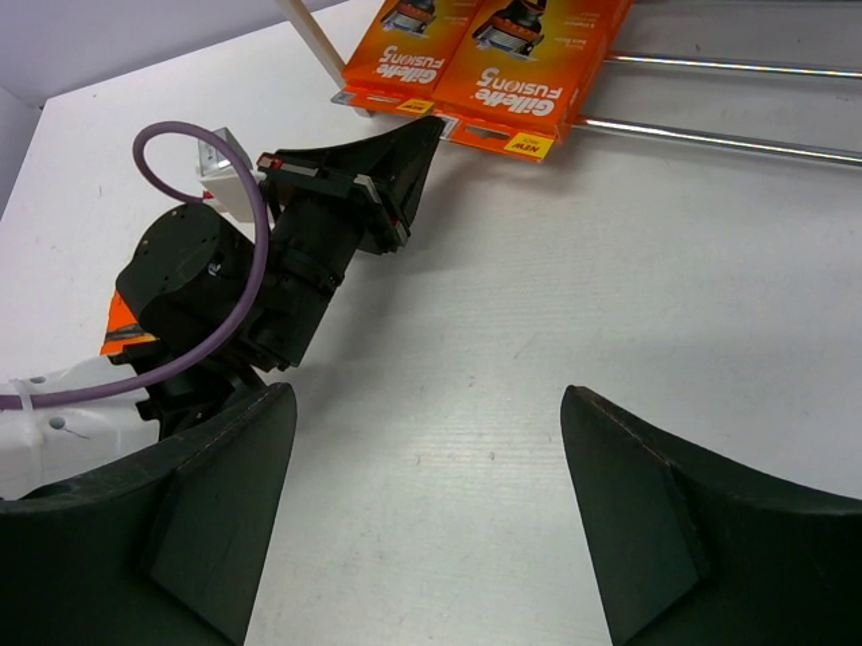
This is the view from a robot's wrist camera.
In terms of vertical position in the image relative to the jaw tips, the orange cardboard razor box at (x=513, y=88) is further up.
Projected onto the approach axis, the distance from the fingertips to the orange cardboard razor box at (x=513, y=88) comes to 28.0 cm.
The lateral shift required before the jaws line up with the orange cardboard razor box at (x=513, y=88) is 6.3 cm right.
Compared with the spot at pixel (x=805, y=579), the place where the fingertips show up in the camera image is higher.
